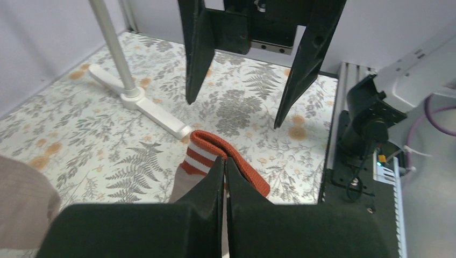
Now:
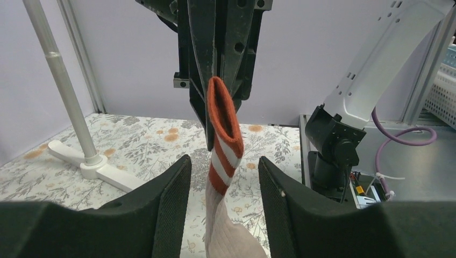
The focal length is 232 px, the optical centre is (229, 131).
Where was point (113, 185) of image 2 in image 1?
[151, 119]
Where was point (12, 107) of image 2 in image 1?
[51, 25]
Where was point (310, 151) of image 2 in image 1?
[343, 111]
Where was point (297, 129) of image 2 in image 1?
[335, 81]
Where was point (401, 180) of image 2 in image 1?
[428, 157]
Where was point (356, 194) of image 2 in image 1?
[377, 163]
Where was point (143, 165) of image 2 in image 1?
[177, 101]
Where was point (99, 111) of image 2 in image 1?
[130, 28]
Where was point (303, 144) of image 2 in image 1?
[337, 100]
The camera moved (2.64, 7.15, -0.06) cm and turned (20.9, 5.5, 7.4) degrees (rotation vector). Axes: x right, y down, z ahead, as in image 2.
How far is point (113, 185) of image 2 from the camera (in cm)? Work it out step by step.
Match in image 1: (151, 119)
Lens distortion: small
Without the rotation = (151, 119) rotated by (-20.9, -5.5, -7.4) degrees = (124, 220)
Parallax in y = 220 - 185 = 35 px
Pixels from centre = 220 - 131 = 89 px
Depth = (focal length · move down - pixels from centre · move ahead) / parallax = (232 · 7.15 - 89 · (-0.06)) / 35 = (1658.8 - (-5.34)) / 35 = 1664.14 / 35 = 47.5 cm
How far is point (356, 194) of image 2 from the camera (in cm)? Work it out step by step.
Match in image 1: (377, 163)
Lens distortion: small
Without the rotation = (377, 163) rotated by (-20.9, -5.5, -7.4) degrees = (370, 233)
Parallax in y = 233 - 194 = 39 px
Pixels from centre = 233 - 131 = 102 px
Depth = (focal length · move down - pixels from centre · move ahead) / parallax = (232 · 7.15 - 102 · (-0.06)) / 39 = (1658.8 - (-6.12)) / 39 = 1664.92 / 39 = 42.7 cm
